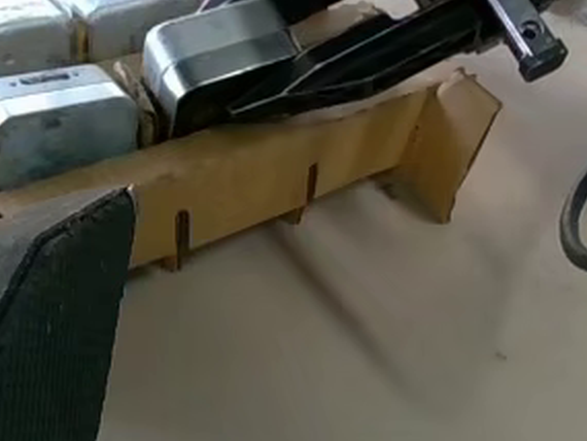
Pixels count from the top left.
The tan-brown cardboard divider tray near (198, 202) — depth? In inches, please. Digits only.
8.7
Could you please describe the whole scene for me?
Several silvery, rounded metal items sit along a tan-brown cardboard piece with slots cut in it, while a black and metallic mechanism reaches in from the top. A dark, ridged object fills the lower left corner, and part of a dark curved object shows at the right edge. Everything is set against a plain, pale beige-grey surface.
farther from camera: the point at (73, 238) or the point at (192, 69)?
point at (192, 69)
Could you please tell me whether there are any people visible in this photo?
No, none are visible.
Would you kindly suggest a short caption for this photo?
Metal parts beside slotted cardboard
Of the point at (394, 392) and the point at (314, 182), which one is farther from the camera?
point at (314, 182)
